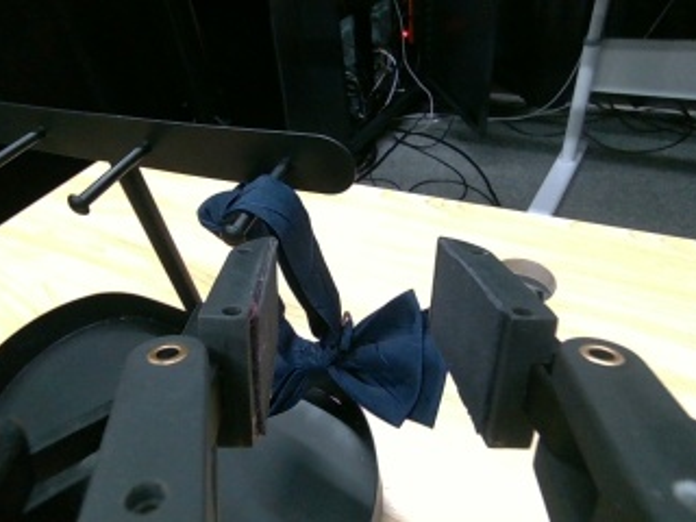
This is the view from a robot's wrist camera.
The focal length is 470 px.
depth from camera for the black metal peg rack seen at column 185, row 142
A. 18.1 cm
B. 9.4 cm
A
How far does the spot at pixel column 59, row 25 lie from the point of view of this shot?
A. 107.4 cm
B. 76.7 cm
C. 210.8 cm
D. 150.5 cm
A
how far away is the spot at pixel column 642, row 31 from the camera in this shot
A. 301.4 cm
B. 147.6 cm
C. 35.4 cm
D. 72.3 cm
B
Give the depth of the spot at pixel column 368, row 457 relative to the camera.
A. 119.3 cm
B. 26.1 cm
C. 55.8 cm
B
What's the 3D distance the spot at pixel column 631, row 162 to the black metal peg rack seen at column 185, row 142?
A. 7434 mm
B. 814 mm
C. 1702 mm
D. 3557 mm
C
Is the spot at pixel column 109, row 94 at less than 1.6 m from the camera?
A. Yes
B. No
A
